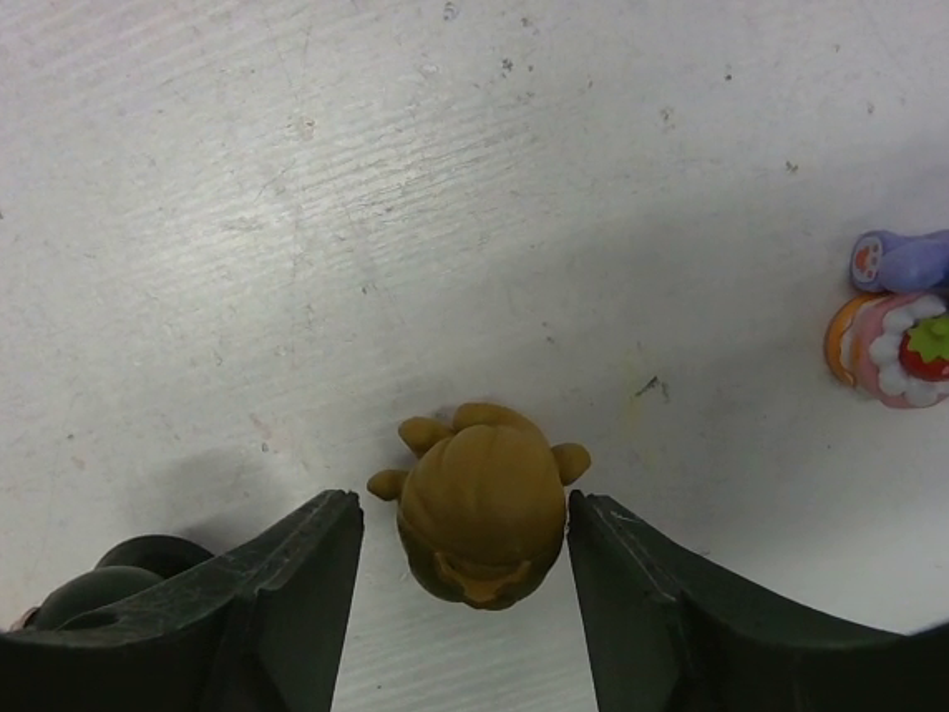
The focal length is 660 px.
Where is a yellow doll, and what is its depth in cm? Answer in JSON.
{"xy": [480, 498], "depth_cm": 13.2}
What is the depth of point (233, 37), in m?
0.154
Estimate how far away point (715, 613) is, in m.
0.077
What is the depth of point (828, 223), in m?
0.157
